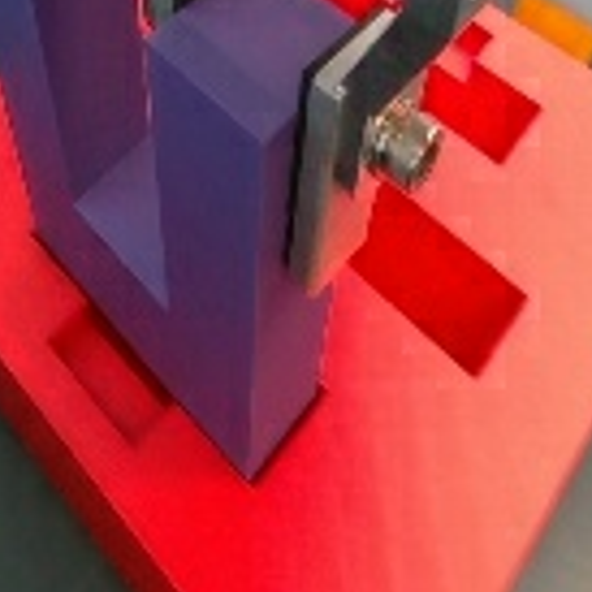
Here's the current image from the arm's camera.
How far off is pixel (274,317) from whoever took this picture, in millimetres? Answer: Roughly 151 mm from the viewpoint.
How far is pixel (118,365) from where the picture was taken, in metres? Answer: Its depth is about 0.230 m.
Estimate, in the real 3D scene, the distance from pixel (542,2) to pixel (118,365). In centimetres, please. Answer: I get 25.8 cm.
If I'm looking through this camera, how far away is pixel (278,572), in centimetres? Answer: Looks like 17.8 cm.
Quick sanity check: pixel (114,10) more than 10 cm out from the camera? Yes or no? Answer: Yes
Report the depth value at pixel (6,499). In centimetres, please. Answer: Somewhere near 23.3 cm.
